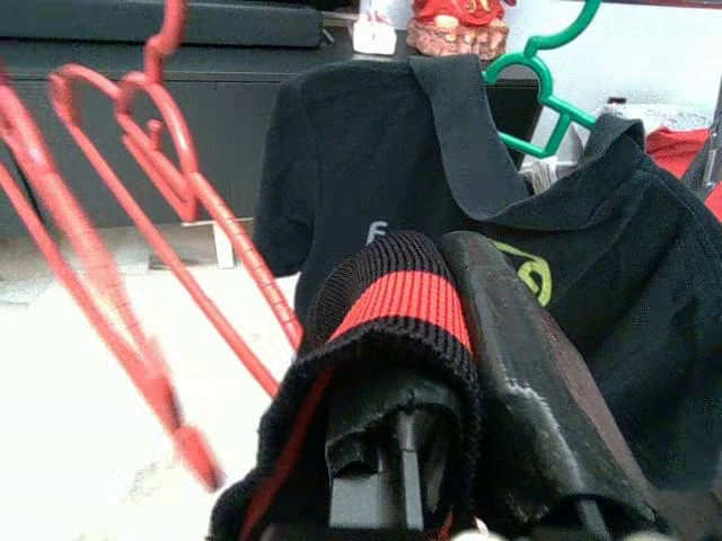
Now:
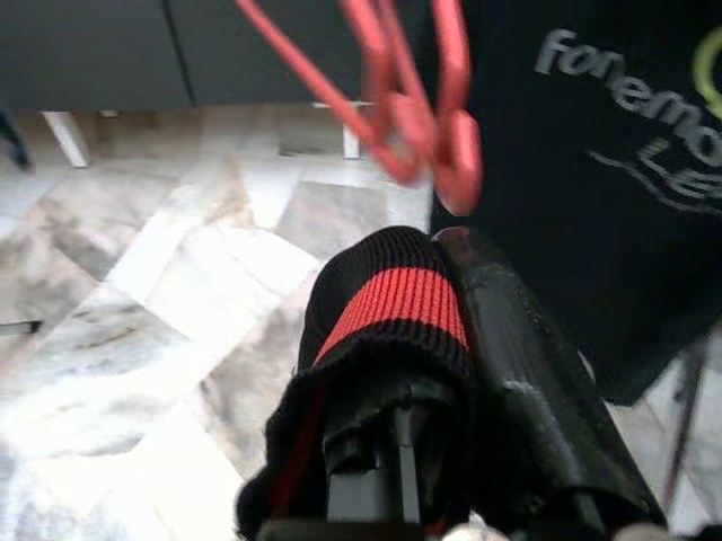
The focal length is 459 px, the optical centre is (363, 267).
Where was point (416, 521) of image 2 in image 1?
on the gripper
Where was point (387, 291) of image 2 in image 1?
moved
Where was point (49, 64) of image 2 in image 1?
out of view
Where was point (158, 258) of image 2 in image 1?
out of view
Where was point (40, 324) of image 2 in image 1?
out of view
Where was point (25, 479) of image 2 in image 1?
out of view
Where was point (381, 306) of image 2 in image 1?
moved
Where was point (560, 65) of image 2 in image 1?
hidden
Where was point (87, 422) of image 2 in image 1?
out of view
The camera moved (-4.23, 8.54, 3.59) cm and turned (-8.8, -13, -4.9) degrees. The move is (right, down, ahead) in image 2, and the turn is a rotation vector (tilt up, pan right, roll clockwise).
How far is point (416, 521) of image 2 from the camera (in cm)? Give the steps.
Same point in image 1: it moves with the camera, so can't triangulate
Depth by eye: about 6.2 cm
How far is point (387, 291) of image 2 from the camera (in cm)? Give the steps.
Same point in image 1: it moved, so can't triangulate
Depth by eye: about 6.8 cm
